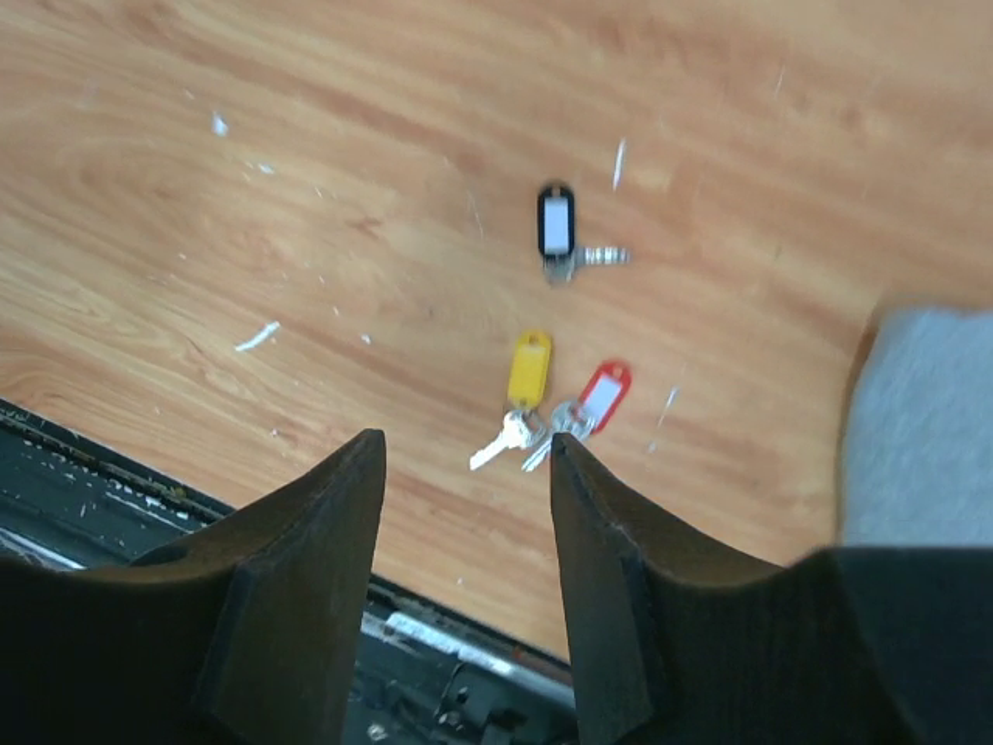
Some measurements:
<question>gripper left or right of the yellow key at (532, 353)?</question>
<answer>Left</answer>
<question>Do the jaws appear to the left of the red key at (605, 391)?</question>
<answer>Yes</answer>
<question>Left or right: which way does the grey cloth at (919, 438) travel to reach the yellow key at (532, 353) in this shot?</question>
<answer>Left</answer>
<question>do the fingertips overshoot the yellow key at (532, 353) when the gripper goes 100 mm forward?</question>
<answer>No</answer>
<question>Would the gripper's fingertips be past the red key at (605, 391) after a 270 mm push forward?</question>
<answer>Yes</answer>
